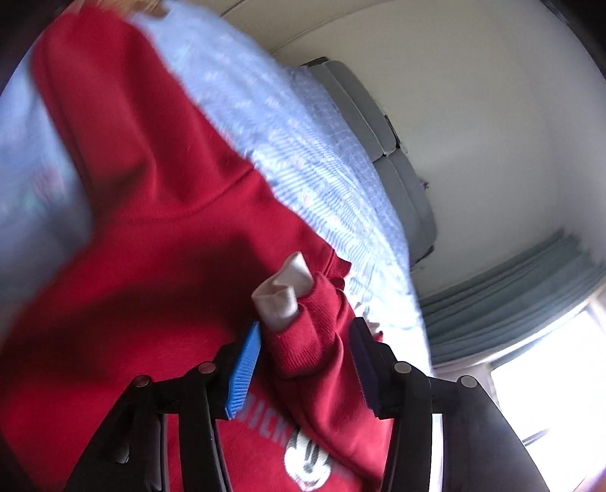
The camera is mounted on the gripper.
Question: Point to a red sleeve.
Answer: (310, 333)

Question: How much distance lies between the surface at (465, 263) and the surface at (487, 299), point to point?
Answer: Somewhere around 51.5 centimeters.

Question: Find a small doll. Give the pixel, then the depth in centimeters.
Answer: The camera can't see the small doll from here.

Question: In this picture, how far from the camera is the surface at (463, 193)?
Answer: Close to 178.3 centimeters.

